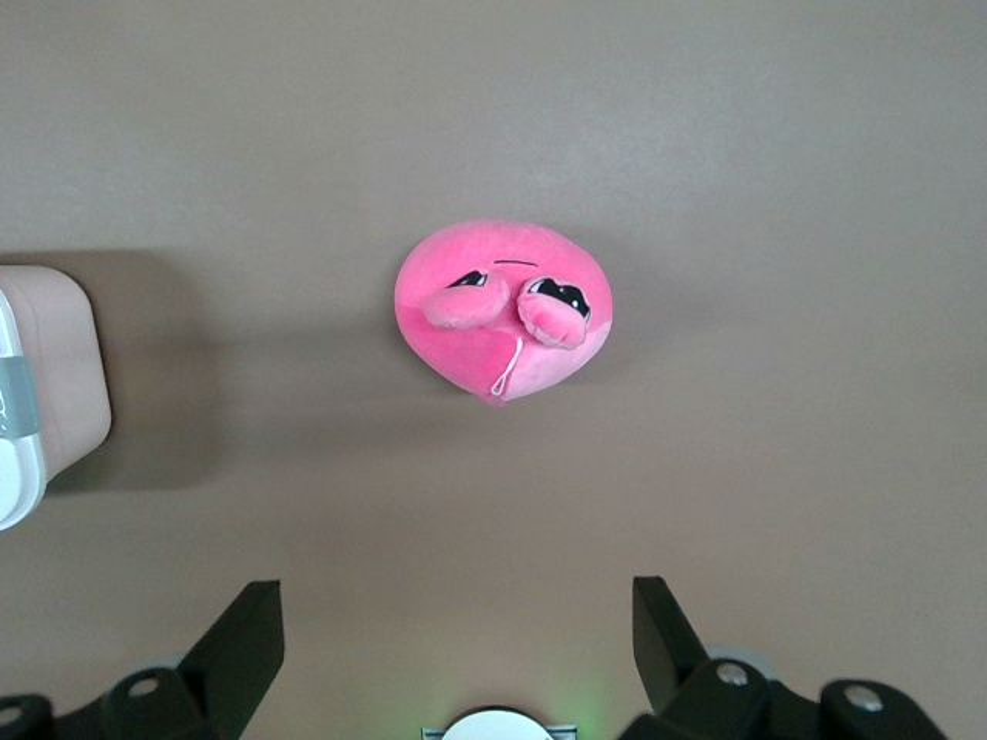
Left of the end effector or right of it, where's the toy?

Right.

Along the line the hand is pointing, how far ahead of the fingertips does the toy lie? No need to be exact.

29 cm.

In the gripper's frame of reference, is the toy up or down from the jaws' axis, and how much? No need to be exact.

7 cm up.

